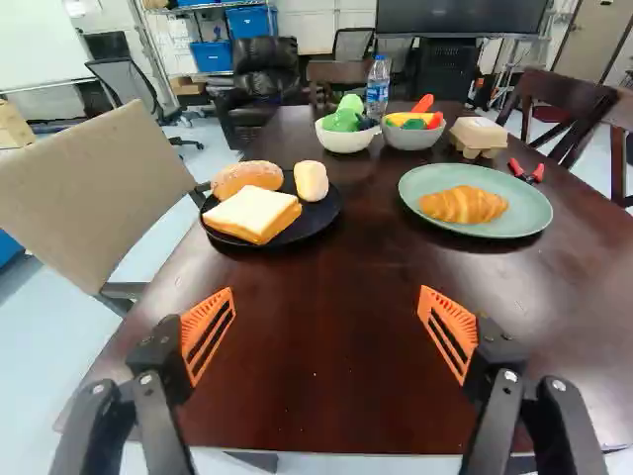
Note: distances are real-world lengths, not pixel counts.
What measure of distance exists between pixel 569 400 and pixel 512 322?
20.8 cm

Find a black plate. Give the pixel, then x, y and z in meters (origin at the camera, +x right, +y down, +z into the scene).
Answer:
(318, 218), at (-0.010, -0.049, 0.407)

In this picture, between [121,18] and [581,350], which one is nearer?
[581,350]

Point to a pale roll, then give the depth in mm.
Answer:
[310,181], 423 mm

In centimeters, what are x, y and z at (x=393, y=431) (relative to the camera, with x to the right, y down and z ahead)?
(5.7, 15.6, 19.4)

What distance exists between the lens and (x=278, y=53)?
2355mm

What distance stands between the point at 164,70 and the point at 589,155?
4.907 meters

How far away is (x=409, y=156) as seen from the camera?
0.608 meters

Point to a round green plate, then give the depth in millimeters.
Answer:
(533, 210), 402 millimeters

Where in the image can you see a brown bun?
(246, 179)

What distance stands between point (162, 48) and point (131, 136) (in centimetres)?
312.0

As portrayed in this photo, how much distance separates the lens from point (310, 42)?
10.425ft

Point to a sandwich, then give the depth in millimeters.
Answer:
(252, 214), 357 millimeters

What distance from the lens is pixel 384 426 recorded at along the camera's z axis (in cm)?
19.7

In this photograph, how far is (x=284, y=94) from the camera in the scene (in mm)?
2338

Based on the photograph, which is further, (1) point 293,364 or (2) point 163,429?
(1) point 293,364

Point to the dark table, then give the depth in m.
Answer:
(326,396), 0.215 m

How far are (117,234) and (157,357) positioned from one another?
1.900 feet

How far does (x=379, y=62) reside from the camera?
64.3 cm

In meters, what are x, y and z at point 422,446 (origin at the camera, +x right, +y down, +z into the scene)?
(0.079, 0.162, 0.186)

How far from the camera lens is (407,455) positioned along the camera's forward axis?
7.25 inches

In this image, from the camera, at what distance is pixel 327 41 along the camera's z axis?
3184mm

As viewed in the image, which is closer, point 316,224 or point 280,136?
point 316,224
